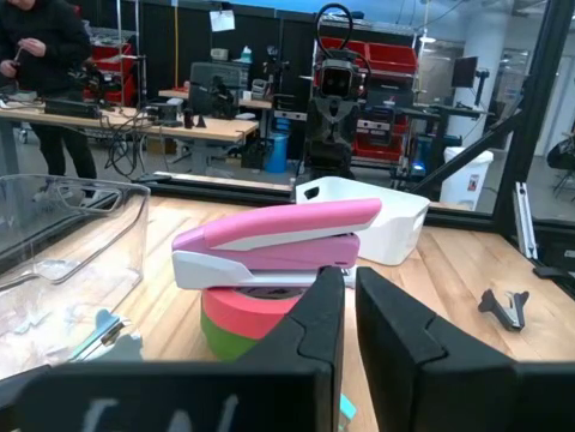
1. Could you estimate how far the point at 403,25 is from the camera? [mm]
Relative to the camera, the point at 403,25 sits at a depth of 4150 mm.
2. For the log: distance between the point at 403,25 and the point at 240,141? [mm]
The point at 403,25 and the point at 240,141 are 3008 mm apart.
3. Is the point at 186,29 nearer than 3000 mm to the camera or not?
no
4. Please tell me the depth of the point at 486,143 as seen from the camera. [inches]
The distance from the camera to the point at 486,143 is 27.5 in.
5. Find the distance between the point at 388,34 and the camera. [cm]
The point at 388,34 has a depth from the camera of 417.6 cm.
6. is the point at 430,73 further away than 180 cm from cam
yes
